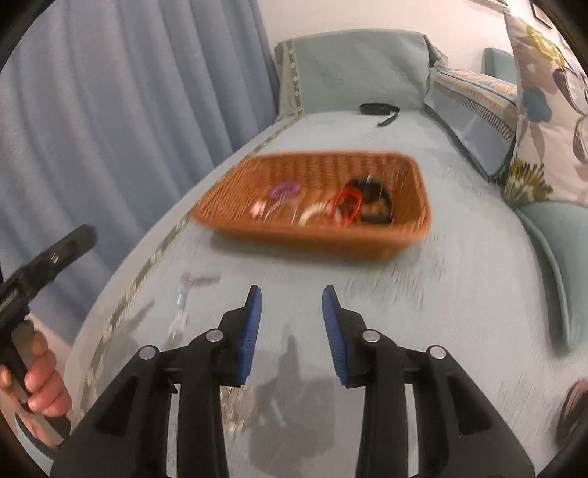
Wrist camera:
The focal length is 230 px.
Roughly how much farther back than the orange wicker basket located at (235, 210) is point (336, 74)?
Roughly 53 centimetres farther from the camera.
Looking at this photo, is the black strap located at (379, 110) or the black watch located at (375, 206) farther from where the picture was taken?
My answer is the black strap.
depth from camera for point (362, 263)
About 25 centimetres from the camera.
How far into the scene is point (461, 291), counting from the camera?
Estimated at 19 centimetres.
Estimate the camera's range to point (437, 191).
The camera is 32 centimetres from point (437, 191).
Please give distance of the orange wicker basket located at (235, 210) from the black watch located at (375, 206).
~21 centimetres
